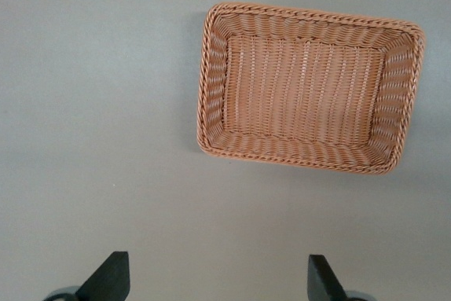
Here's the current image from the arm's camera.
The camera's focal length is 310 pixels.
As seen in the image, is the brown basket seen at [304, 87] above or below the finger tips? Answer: above
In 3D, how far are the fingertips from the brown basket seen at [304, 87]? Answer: 18 inches
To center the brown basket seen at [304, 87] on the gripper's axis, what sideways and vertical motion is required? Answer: 5 inches right, 6 inches up
